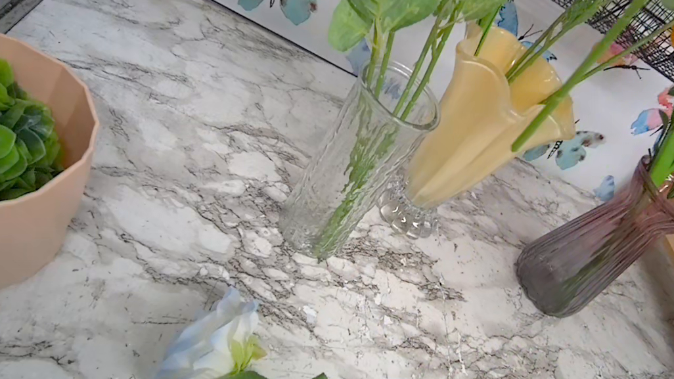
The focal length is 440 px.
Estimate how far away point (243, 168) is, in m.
0.49
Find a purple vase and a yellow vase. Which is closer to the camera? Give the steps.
Purple vase: at (573, 262), depth ≈ 53.0 cm
Yellow vase: at (490, 109), depth ≈ 40.4 cm
Comparison: 40.4 < 53.0
Closer: yellow vase
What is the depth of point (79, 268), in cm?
35.1
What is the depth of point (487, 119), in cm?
40.9
